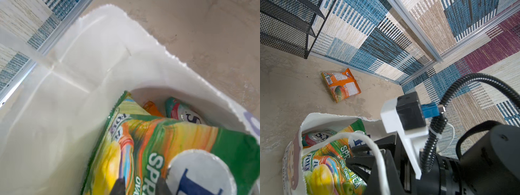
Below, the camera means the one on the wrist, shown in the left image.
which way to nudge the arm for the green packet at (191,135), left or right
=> Right.
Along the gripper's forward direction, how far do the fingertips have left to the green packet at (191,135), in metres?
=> 0.020 metres.
